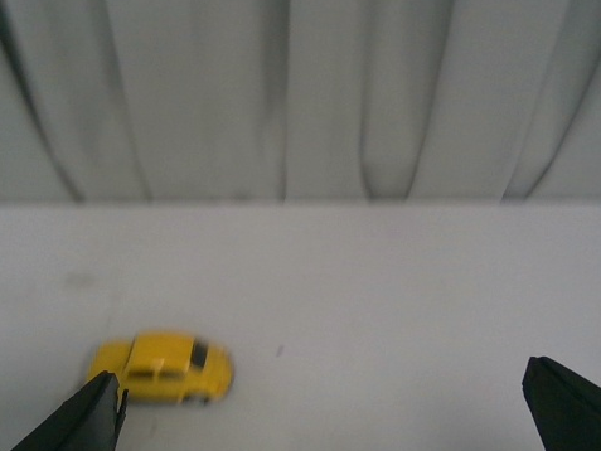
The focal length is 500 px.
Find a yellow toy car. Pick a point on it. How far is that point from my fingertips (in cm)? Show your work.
Where the fingertips would meet: at (299, 374), depth ≈ 10.0 cm
Yellow toy car: at (160, 365), depth ≈ 34.3 cm
Ahead = object depth - fingertip depth = 34.3 - 10.0 = 24.3 cm
Right of the fingertips ≈ -7.6 cm
Down from the fingertips ≈ 4.9 cm
Straight-line distance = sqrt(ahead^2 + right^2 + down^2) = sqrt(24.3^2 + (-7.6)^2 + 4.9^2) = 25.9 cm
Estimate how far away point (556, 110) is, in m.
0.457
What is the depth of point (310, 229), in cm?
52.2
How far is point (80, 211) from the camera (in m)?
0.573
